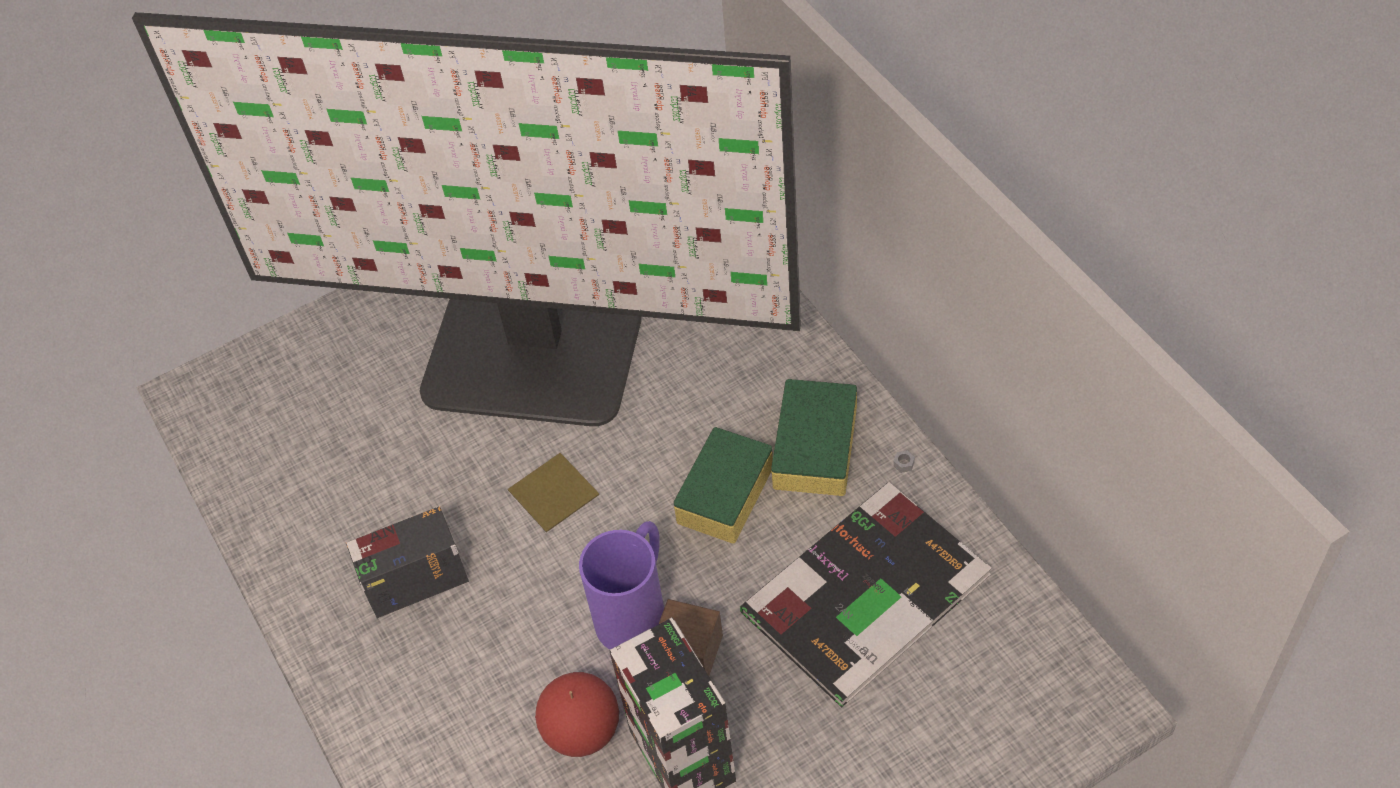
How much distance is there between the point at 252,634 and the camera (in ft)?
8.640

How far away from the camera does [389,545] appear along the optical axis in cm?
159.7

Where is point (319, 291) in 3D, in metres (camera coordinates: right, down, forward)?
(-0.699, -0.188, 3.046)

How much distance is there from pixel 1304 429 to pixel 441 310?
1.547 meters

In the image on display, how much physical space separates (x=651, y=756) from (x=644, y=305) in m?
0.469

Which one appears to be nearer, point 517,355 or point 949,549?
point 949,549

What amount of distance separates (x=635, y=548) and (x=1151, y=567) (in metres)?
0.517

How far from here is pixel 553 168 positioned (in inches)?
61.00

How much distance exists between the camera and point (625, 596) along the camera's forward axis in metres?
1.500

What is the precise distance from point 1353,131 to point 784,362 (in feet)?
5.862

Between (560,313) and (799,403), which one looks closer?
(799,403)

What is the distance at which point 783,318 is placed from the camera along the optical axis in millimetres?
1673

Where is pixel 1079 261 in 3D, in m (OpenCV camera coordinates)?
(0.677, -0.236, 2.956)

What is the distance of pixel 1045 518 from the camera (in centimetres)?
181.2

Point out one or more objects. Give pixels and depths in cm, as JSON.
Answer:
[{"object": "monitor", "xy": [499, 189], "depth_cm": 158.7}, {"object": "nut", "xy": [904, 466], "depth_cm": 168.1}]

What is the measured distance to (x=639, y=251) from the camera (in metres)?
1.626

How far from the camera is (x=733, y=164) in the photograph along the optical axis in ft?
4.929

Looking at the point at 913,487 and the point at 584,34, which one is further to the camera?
the point at 584,34
